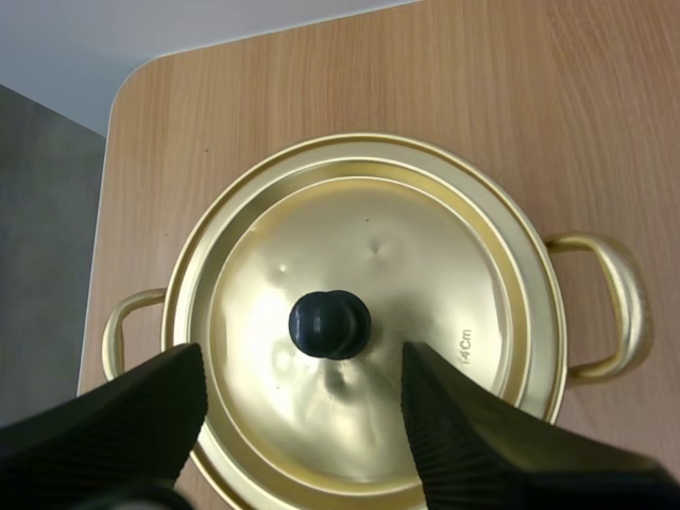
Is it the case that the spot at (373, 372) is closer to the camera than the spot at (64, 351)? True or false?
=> True
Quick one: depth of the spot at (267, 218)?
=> 18.1 cm.
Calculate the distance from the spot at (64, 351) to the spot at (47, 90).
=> Estimated: 98.7 cm.
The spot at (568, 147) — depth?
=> Depth: 22.8 cm.
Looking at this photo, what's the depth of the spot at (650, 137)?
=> Estimated at 21.8 cm.
